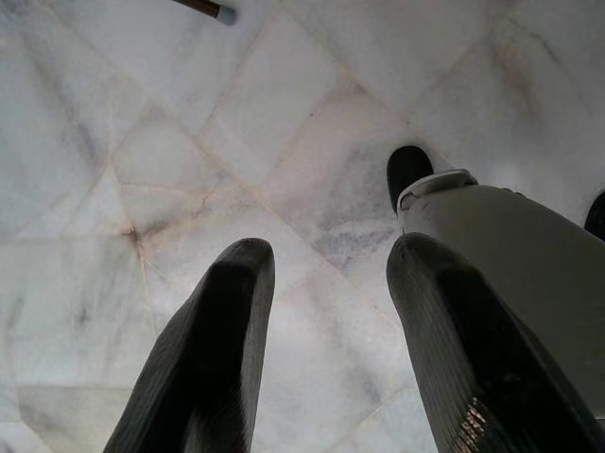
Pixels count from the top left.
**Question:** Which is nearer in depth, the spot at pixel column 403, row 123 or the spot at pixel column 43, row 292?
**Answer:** The spot at pixel column 403, row 123

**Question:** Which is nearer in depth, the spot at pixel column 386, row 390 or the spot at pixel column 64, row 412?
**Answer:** The spot at pixel column 386, row 390

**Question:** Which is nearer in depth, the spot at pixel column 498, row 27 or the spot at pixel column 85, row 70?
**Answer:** The spot at pixel column 498, row 27

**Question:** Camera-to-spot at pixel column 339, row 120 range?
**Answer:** 63.5 cm

